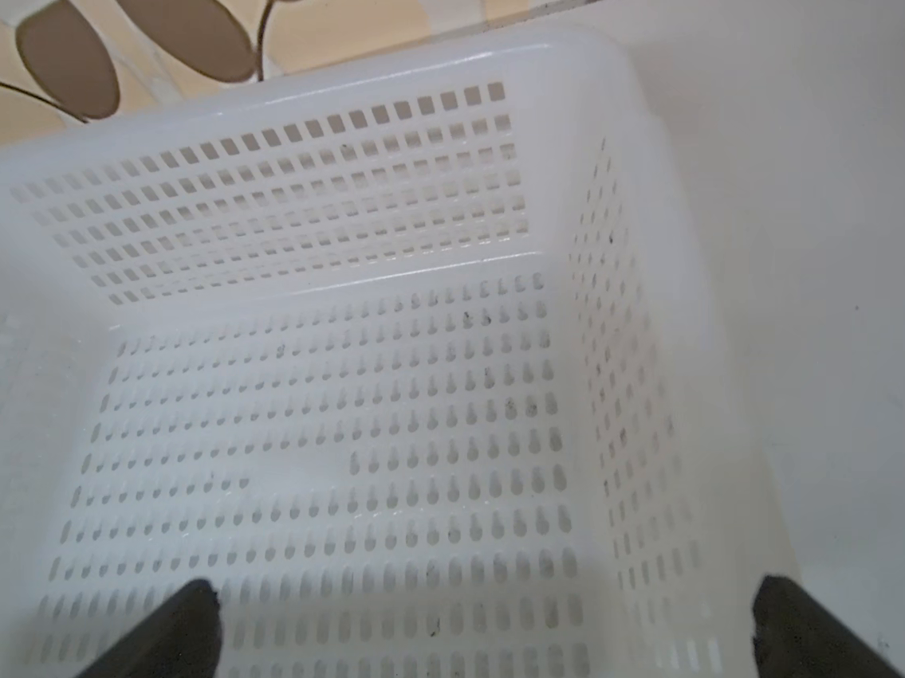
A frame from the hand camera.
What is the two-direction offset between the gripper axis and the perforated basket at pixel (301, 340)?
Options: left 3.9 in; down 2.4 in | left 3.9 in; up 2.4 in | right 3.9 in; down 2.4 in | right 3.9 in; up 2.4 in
left 3.9 in; down 2.4 in
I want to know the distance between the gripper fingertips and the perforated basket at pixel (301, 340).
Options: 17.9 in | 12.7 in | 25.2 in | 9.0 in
9.0 in
